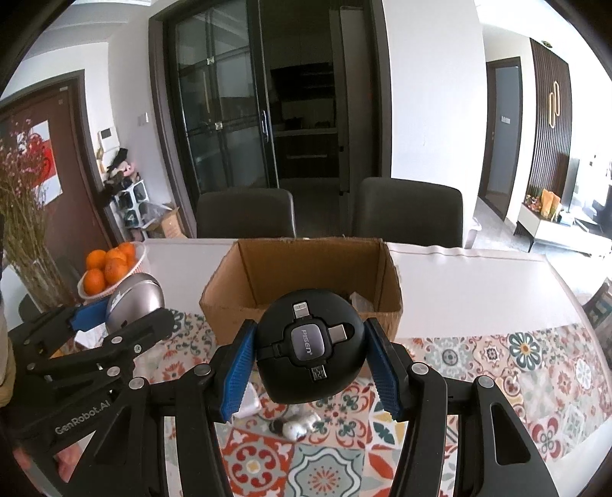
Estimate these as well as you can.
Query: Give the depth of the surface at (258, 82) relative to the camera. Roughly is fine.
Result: 110 centimetres or so.
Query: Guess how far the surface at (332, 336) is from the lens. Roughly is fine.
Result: About 10 centimetres.
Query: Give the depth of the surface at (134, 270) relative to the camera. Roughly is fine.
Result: 47 centimetres from the camera.
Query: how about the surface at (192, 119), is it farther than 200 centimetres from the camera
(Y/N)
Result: N
